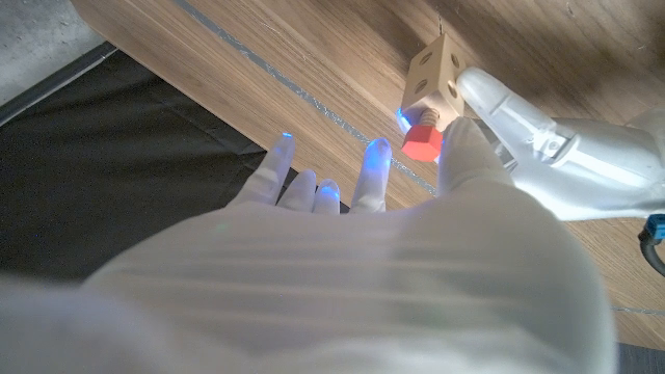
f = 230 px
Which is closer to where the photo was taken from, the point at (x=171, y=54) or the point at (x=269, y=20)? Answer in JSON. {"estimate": "point at (x=269, y=20)"}
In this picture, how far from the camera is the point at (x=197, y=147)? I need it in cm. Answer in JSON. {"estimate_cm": 54.8}
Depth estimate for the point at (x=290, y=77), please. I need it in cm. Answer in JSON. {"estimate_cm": 37.2}
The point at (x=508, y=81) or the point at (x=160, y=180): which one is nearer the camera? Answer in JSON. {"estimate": "point at (x=508, y=81)"}
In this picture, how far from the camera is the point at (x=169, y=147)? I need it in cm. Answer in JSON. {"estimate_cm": 52.6}
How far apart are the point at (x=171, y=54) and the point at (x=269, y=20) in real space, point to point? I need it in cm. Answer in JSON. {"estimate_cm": 28.0}
